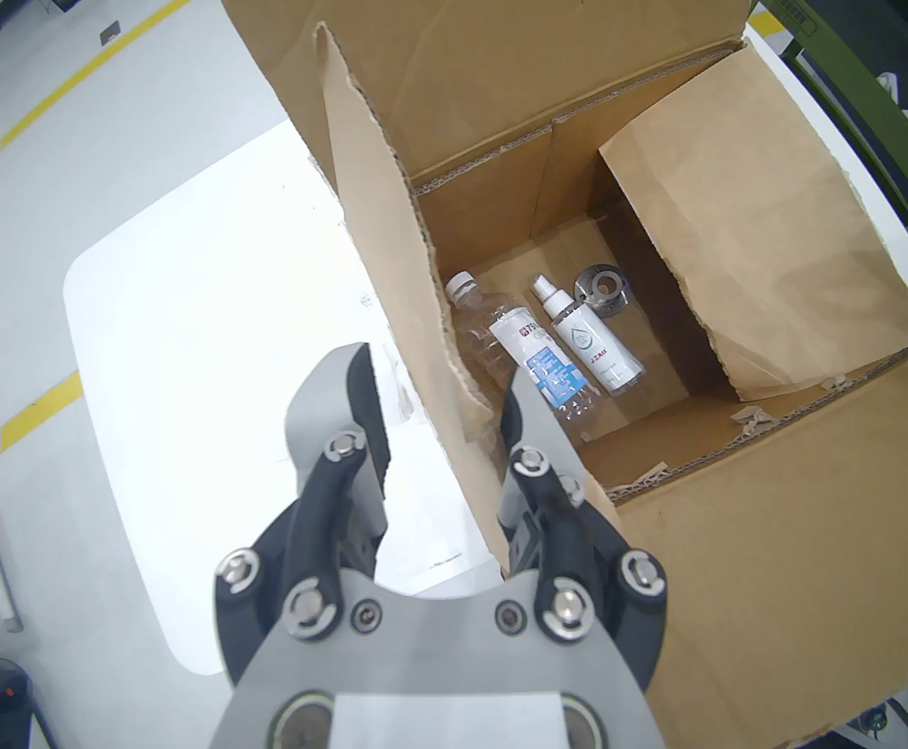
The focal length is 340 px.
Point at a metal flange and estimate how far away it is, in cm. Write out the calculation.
Pixel: (601, 286)
Edge pixels: (582, 271), (627, 306)
Span in the image = √((627 − 582)² + (306 − 271)²) = 57 px
True span ≈ 5.8 cm
Distance = focal length × true span / span in the image = 340 × 5.8 / 57 = 34.6 cm
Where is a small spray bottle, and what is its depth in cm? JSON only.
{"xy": [587, 335], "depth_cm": 31.1}
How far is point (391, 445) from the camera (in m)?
0.370
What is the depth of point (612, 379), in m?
0.303
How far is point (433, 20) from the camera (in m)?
0.160
